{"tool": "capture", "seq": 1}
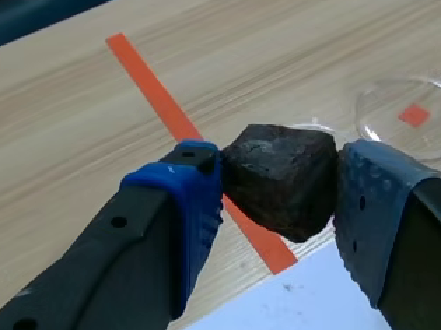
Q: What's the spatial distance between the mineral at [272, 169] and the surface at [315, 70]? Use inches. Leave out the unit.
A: 15.0
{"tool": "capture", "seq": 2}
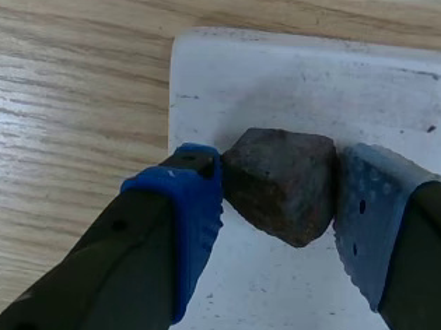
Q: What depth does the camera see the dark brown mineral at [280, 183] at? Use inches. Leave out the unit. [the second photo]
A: 5.0
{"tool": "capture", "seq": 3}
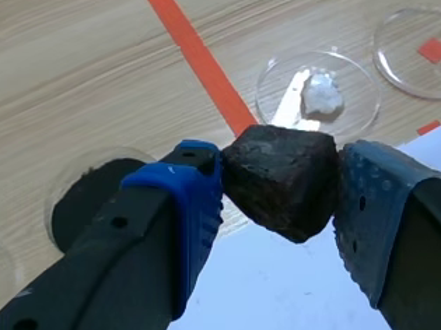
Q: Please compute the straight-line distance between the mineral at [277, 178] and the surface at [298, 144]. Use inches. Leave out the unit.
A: 0.5
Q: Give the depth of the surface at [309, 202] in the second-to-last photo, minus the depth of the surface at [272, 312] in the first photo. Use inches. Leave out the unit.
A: -8.7
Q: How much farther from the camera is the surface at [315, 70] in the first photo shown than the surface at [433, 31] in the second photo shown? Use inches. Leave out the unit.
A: 14.9
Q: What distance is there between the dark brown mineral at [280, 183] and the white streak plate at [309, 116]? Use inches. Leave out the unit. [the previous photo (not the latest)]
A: 0.7
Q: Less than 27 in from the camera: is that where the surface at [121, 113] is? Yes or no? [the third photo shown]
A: yes
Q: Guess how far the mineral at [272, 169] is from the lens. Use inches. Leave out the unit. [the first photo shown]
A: 5.2
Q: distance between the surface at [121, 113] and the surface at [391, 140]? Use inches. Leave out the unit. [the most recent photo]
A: 7.9
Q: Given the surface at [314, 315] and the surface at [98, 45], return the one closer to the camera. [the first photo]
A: surface at [314, 315]
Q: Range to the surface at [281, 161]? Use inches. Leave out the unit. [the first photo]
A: 5.2
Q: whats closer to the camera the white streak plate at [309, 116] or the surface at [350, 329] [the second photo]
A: white streak plate at [309, 116]
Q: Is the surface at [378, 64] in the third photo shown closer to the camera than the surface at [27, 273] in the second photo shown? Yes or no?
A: no
